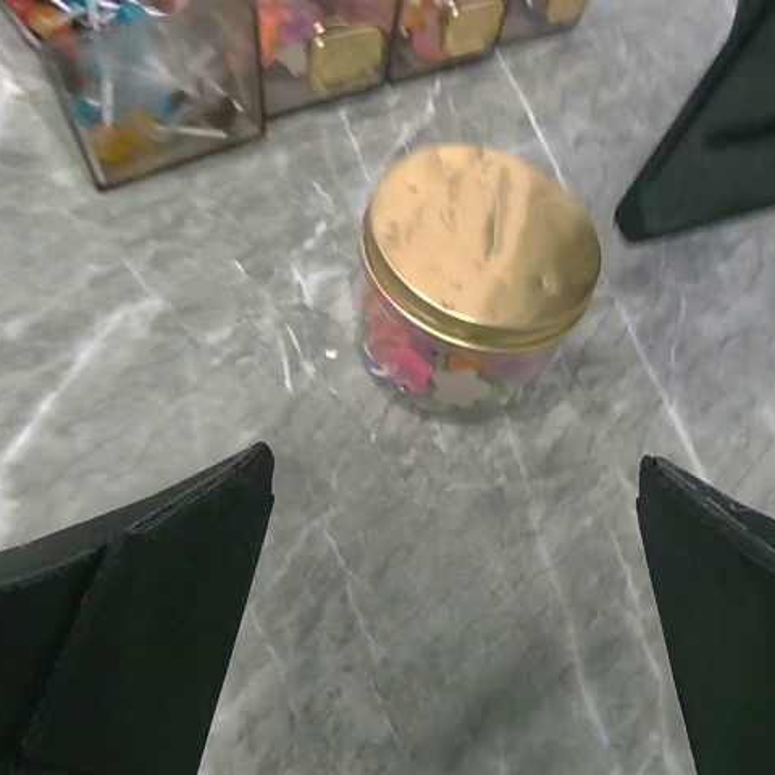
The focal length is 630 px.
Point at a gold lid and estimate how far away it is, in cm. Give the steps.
Position in the image: (478, 246)
Endpoints: (375, 196), (589, 303)
Size in the image = √((589 - 375)² + (303 - 196)²) = 239 px
Real size ≈ 7.8 cm
Depth = focal length · real size / size in the image = 630 · 7.8 / 239 = 20.6 cm
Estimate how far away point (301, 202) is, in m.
0.28
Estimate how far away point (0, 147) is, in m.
0.26
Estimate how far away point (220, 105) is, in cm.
27.1
